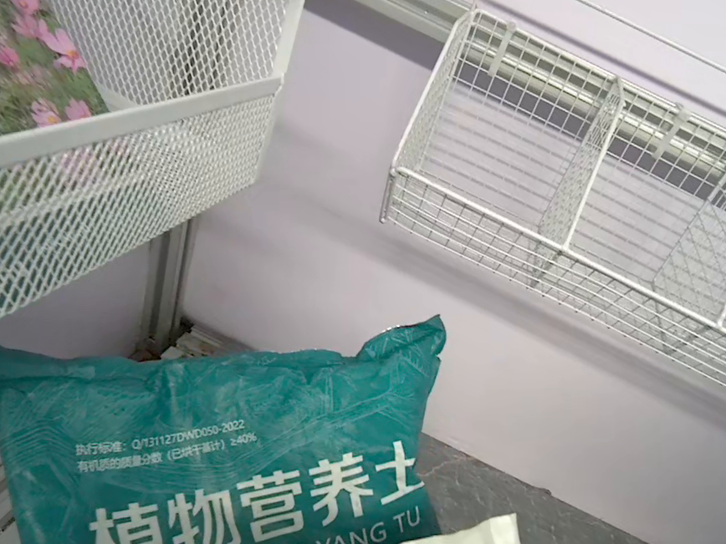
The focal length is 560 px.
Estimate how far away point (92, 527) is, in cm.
22.7
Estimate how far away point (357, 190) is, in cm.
55.4
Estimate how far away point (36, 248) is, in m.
0.18
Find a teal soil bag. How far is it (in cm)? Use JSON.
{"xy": [192, 475], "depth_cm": 25.7}
